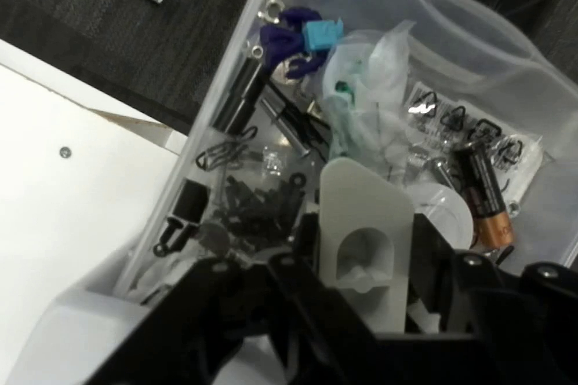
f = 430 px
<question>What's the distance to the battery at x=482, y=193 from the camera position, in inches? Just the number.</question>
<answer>7.2</answer>
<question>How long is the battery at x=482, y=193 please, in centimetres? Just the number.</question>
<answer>4.9</answer>
